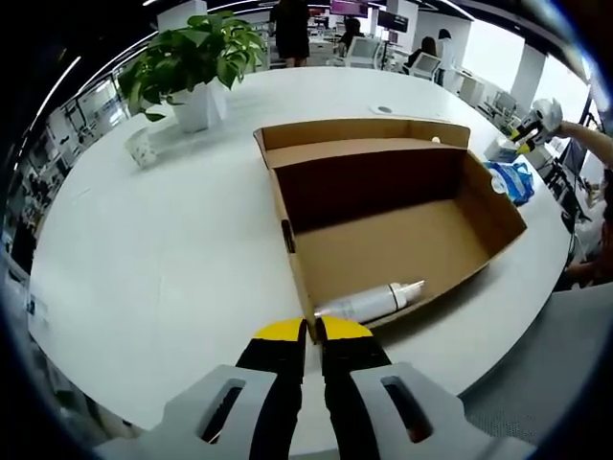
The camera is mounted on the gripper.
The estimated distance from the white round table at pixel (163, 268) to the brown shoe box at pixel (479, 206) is nineteen inches.
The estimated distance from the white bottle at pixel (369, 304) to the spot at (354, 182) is five inches.
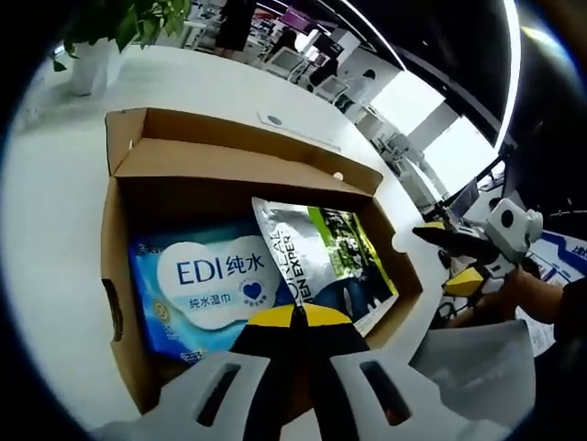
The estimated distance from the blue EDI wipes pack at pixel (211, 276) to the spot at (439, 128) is two hundred nineteen inches.
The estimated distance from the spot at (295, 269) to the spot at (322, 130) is twenty-three inches.
